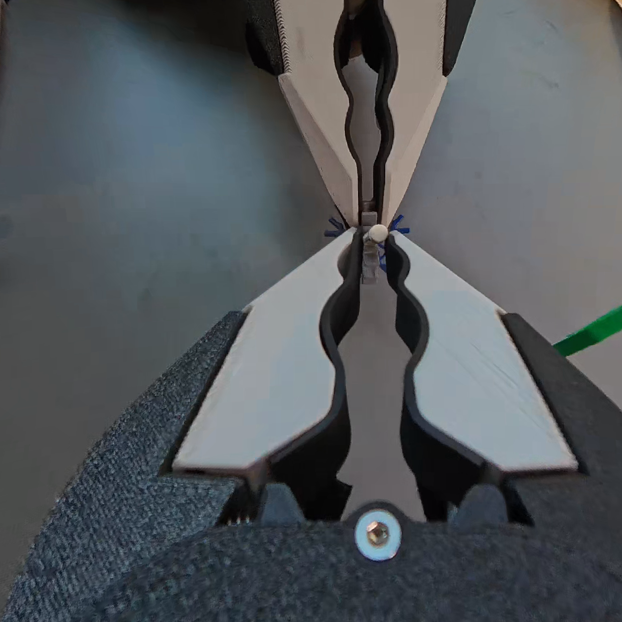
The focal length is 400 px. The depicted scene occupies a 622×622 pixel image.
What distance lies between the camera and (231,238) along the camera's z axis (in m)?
0.21

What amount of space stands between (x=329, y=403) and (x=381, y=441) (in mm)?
112

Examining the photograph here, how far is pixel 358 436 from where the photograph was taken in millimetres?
178

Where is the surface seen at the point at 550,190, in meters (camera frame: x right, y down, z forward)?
(0.143, -0.072, 0.213)

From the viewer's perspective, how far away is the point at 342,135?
0.14 metres

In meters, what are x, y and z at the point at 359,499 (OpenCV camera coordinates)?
(0.022, 0.076, 0.171)

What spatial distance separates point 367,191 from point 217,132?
0.293 feet

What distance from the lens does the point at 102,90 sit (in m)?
0.23

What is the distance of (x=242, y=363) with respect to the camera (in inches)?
3.42

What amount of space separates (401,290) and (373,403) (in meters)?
0.09

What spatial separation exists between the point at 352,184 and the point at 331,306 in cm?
7.1

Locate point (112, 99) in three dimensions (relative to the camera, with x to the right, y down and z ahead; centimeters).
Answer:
(-10.5, -11.6, 23.2)

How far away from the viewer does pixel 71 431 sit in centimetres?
18.2

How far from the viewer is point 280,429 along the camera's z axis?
0.240 ft

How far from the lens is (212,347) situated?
92 millimetres

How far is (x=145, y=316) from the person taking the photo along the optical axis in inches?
7.70
